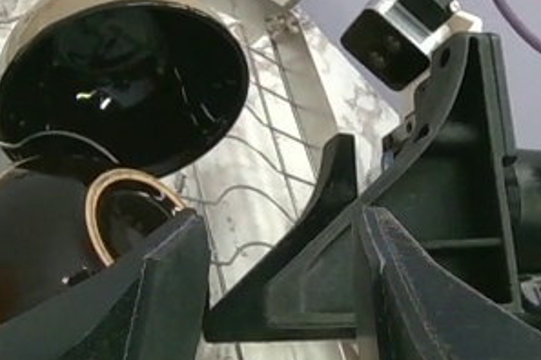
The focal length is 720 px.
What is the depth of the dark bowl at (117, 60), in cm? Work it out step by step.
Actual size ~ 10.7 cm
Edge pixels: (2, 55), (247, 86)
Apparent size = sqrt((247 - 2)**2 + (86 - 55)**2) = 247 px
Distance = focal length * actual size / apparent size = 720 * 10.7 / 247 = 31.2 cm
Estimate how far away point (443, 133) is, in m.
0.246
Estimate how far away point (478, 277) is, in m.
0.236
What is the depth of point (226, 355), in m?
0.405
